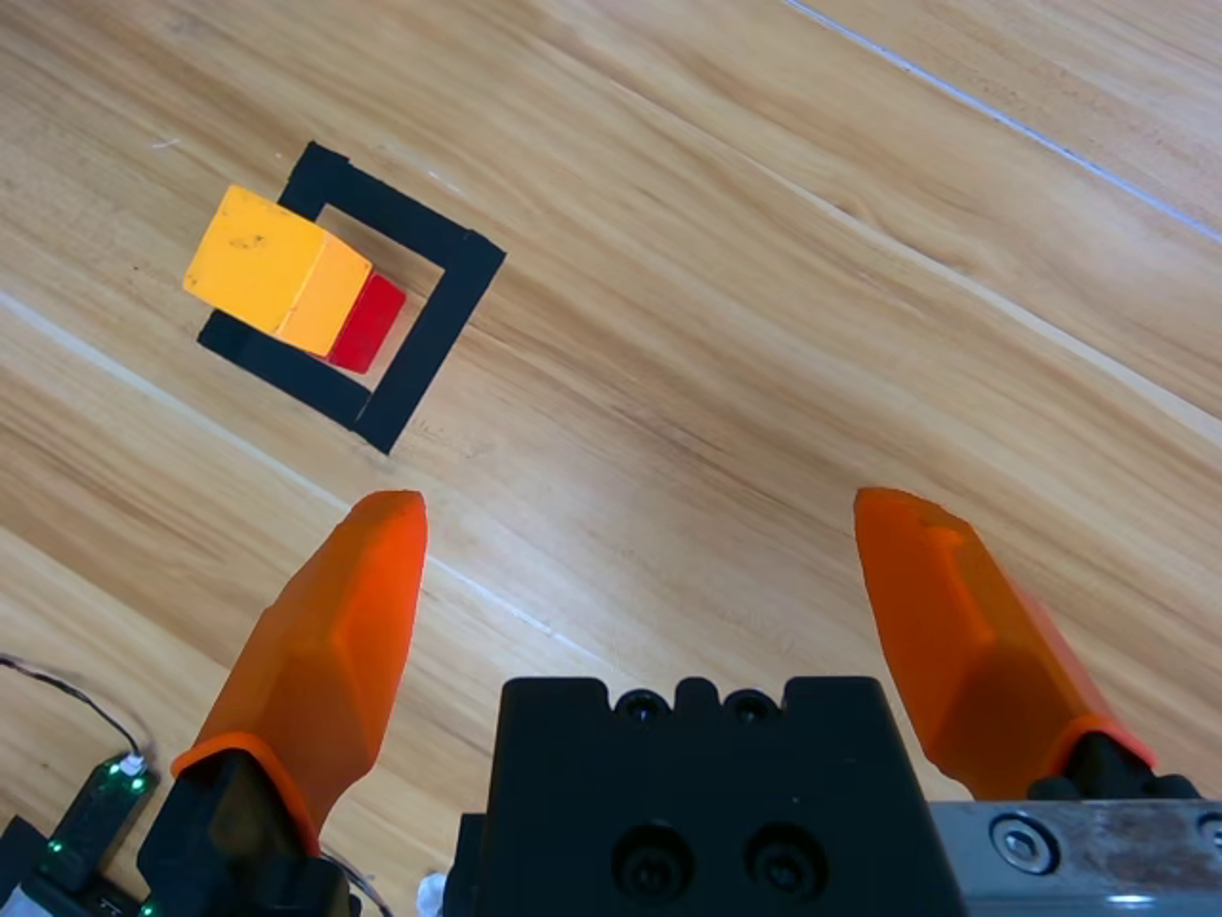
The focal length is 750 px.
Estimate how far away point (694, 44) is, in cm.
32.1
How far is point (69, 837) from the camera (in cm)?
32.4
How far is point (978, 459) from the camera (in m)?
0.315
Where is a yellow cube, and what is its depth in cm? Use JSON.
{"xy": [270, 266], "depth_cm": 24.7}
